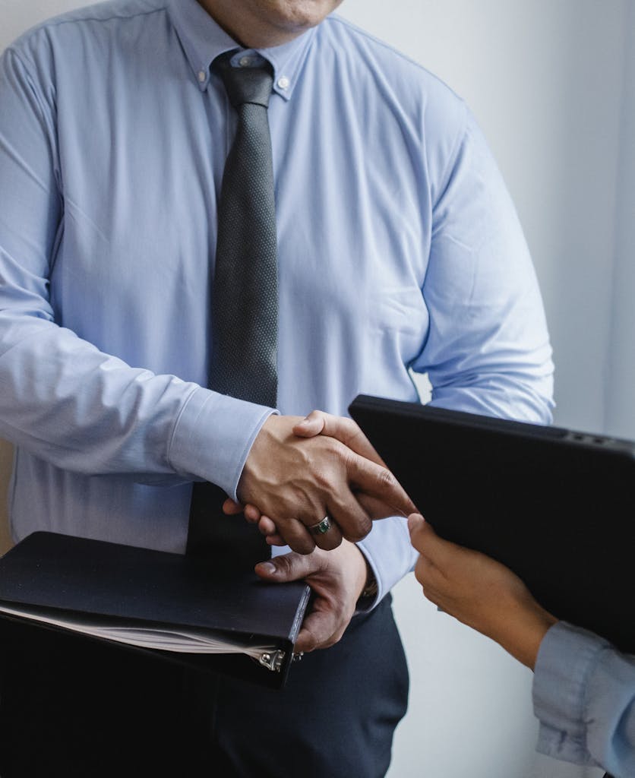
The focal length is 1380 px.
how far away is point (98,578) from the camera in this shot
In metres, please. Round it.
Approximately 1.29 m.

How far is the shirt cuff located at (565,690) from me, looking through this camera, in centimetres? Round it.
Approximately 113 cm.

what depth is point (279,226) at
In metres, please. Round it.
Approximately 1.48 m.

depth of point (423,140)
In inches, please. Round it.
Approximately 60 in.

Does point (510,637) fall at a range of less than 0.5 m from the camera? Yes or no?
No.

